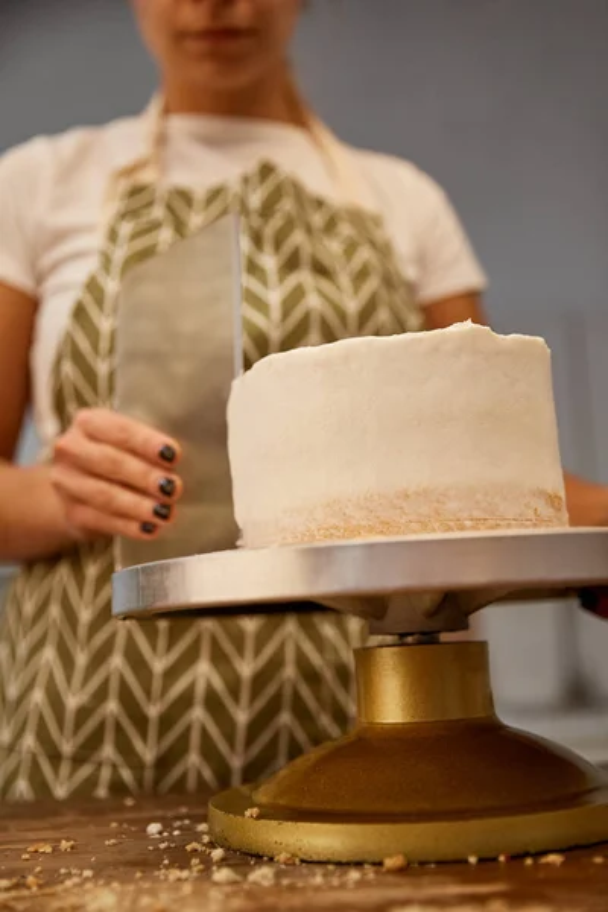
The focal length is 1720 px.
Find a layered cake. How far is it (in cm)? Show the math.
Location: (395, 440)
Opposite edges: (231, 455), (554, 424)
Size in the image = sqrt((554 - 231)**2 + (455 - 424)**2) = 324 px
True size ~ 17.5 cm
Distance = focal length * true size / size in the image = 1720 * 17.5 / 324 = 92.9 cm
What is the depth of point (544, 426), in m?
0.953
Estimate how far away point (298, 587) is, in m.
0.852
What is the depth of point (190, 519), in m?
1.117
